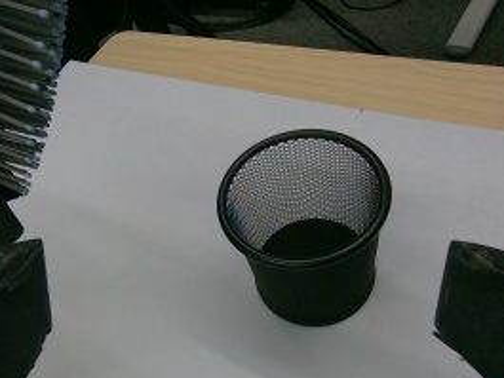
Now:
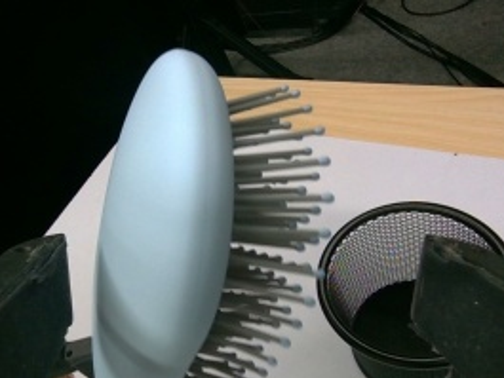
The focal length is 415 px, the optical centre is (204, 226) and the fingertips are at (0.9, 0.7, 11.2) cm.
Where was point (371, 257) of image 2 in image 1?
[276, 187]
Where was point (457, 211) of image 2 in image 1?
[355, 141]
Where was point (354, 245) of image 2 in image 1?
[257, 172]
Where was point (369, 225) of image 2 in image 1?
[271, 151]
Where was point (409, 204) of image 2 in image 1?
[312, 131]
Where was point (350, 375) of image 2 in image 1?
[251, 302]
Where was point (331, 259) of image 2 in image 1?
[233, 181]
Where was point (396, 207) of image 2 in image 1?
[299, 134]
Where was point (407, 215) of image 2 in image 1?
[309, 142]
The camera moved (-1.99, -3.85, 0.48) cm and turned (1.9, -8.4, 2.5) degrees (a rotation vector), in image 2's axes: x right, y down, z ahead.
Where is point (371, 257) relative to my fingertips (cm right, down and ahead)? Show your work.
In image 1: (276, 187)
Lens distortion: small
With the camera's turn undone = (276, 187) rotated by (-1.9, 8.4, -2.5) degrees = (339, 195)
Disparity in y = 195 - 257 = -62 px
Pixels from centre = 195 - 226 = -31 px
Depth = (focal length · move down - pixels from centre · move ahead) / disparity = (415 · (-3.85) - (-31) · 0.48) / (-62) = (-1597.75 - (-14.88)) / (-62) = -1582.87 / (-62) = 25.5 cm
Right of the camera = (x - centre x) · depth / focal length = (371 - 204) · 25.5 / 415 = 10.3 cm
Down from the camera = (y - centre y) · depth / focal length = (257 - 226) · 25.5 / 415 = 1.9 cm
Offset = (right, down, depth) - fingertips = (10.3, 1.9, 25.5) - (0.9, 0.7, 11.2) = (9.4, 1.2, 14.3) cm
Between the fingers? no
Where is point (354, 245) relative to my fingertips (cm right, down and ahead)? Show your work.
In image 1: (257, 172)
Lens distortion: small
With the camera's turn undone = (257, 172) rotated by (-1.9, 8.4, -2.5) degrees = (318, 181)
Disparity in y = 181 - 245 = -64 px
Pixels from centre = 181 - 226 = -45 px
Depth = (focal length · move down - pixels from centre · move ahead) / disparity = (415 · (-3.85) - (-45) · 0.48) / (-64) = (-1597.75 - (-21.6)) / (-64) = -1576.15 / (-64) = 24.6 cm
Right of the camera = (x - centre x) · depth / focal length = (354 - 204) · 24.6 / 415 = 8.9 cm
Down from the camera = (y - centre y) · depth / focal length = (245 - 226) · 24.6 / 415 = 1.1 cm
Offset = (right, down, depth) - fingertips = (8.9, 1.1, 24.6) - (0.9, 0.7, 11.2) = (8.0, 0.4, 13.4) cm
Between the fingers? no
